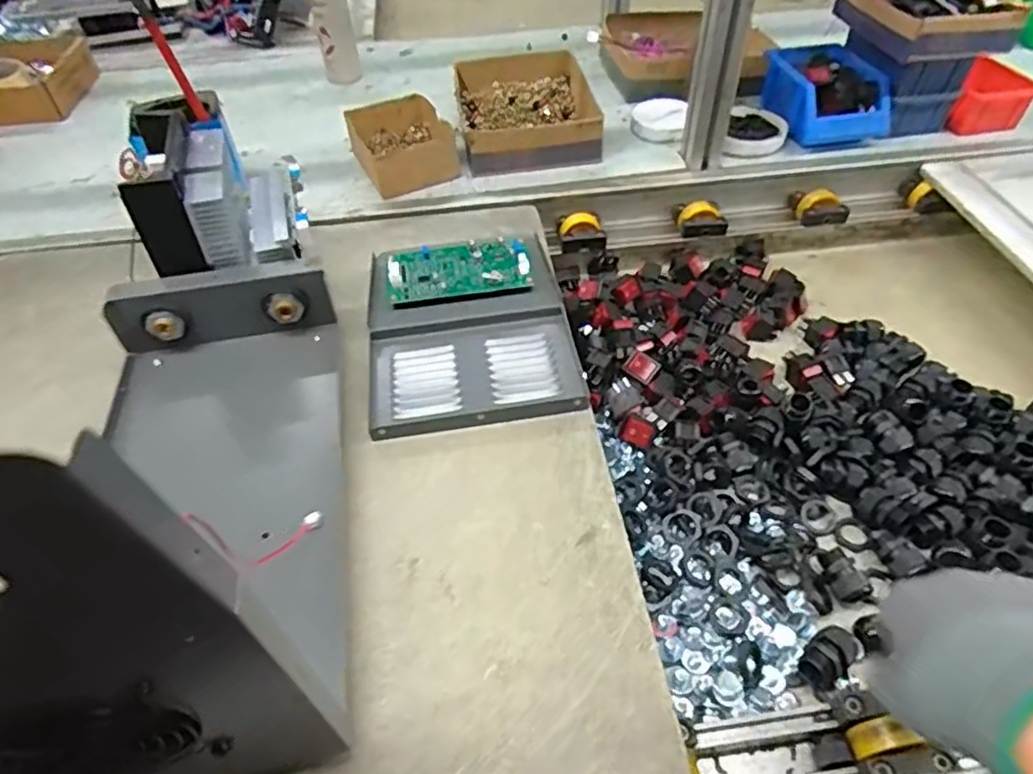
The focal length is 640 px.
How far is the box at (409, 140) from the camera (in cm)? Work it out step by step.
Edges: (354, 156), (455, 132)
Physical size ~ 12.7 cm
Size in pixels = sqrt((455 - 354)**2 + (156 - 132)**2) = 104 px
Depth = focal length * physical size / size in pixels = 640 * 12.7 / 104 = 78.2 cm
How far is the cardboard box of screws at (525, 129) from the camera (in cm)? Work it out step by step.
Edges: (462, 131), (603, 115)
Physical size ~ 18.4 cm
Size in pixels = sqrt((603 - 462)**2 + (131 - 115)**2) = 142 px
Depth = focal length * physical size / size in pixels = 640 * 18.4 / 142 = 82.9 cm
